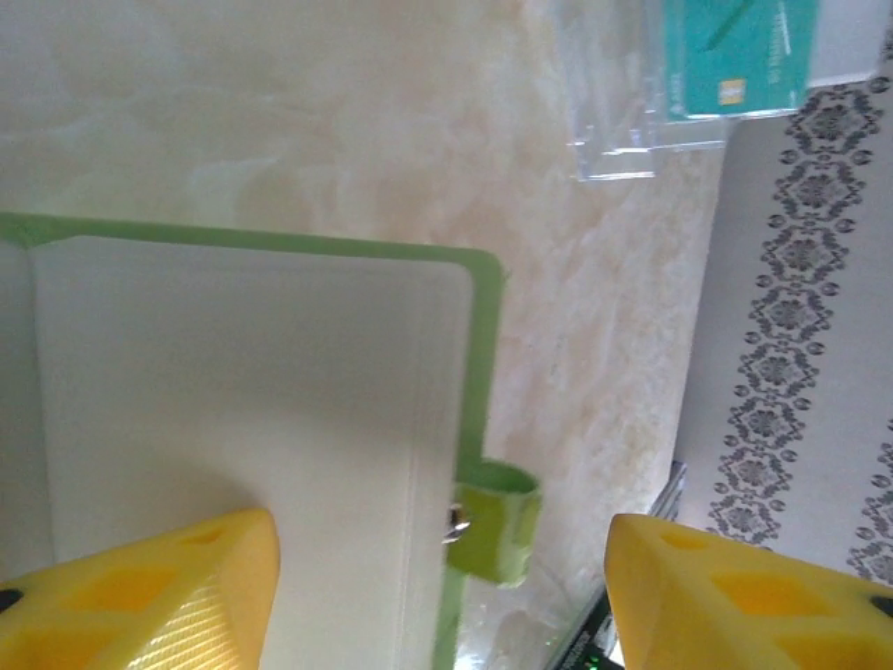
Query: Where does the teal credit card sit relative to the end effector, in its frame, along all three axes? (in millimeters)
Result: 120 mm to the right, 79 mm up, 179 mm forward.
